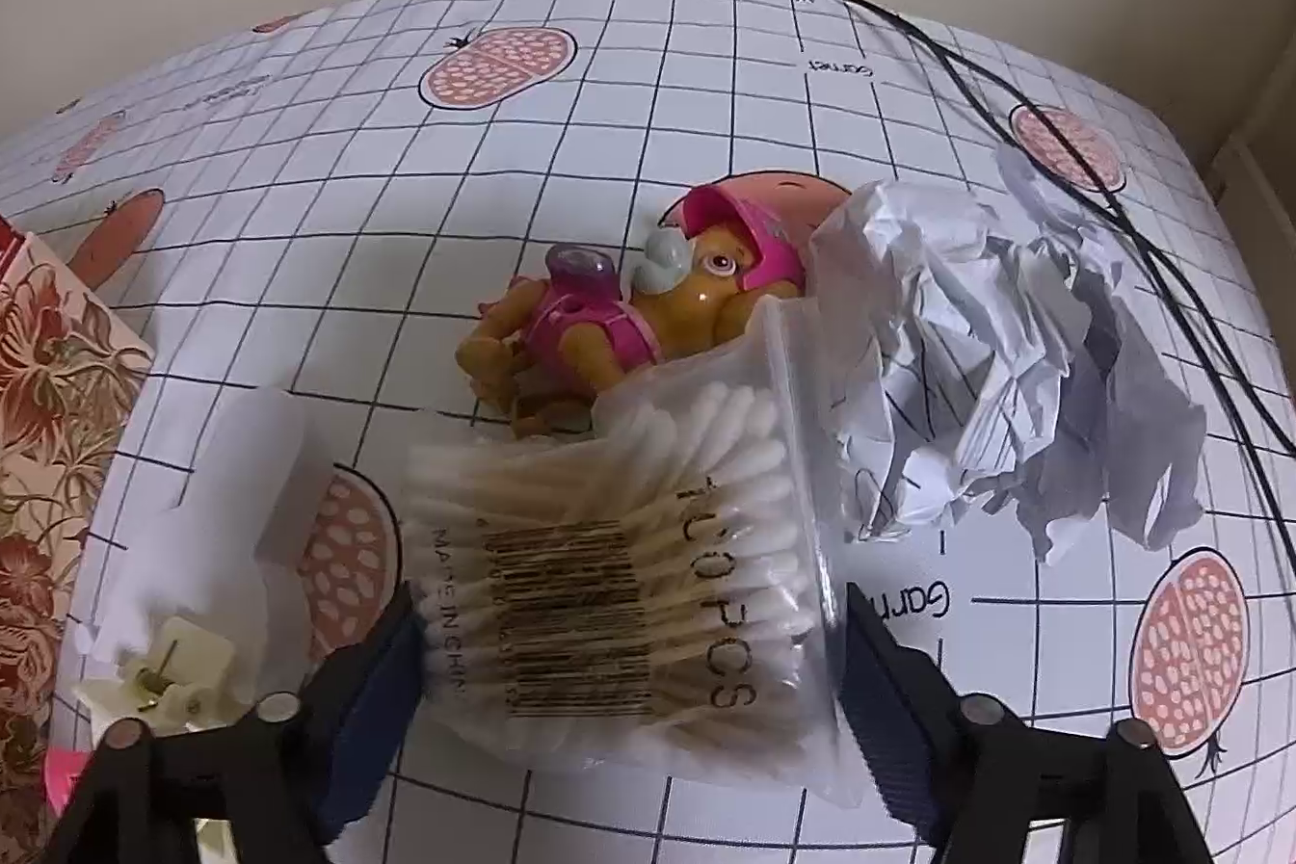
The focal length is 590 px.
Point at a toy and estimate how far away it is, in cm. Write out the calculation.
Location: (700, 276)
Edge pixels: (469, 377), (780, 224)
Apparent size = √((780 − 469)² + (377 − 224)²) = 347 px
True size ≈ 7.5 cm
Depth = focal length × true size / apparent size = 590 × 7.5 / 347 = 12.8 cm
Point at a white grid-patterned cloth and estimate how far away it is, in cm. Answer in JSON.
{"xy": [336, 228], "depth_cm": 17.4}
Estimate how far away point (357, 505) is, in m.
0.134
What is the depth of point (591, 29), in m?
0.220
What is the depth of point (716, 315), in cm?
11.7
